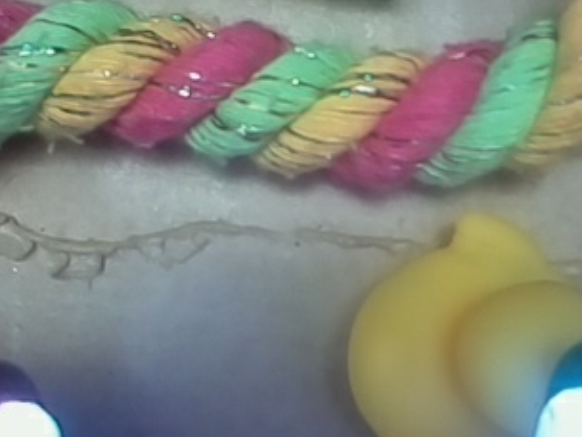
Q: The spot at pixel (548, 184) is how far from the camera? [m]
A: It's about 0.091 m away.
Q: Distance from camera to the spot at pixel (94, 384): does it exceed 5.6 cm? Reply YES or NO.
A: YES
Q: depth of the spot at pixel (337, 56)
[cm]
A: 7.7 cm or so.
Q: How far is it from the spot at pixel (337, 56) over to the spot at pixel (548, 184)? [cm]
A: 3.7 cm or so.
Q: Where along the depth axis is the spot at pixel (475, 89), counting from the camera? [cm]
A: 7.5 cm from the camera.
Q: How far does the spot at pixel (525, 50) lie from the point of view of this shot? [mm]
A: Somewhere near 73 mm.
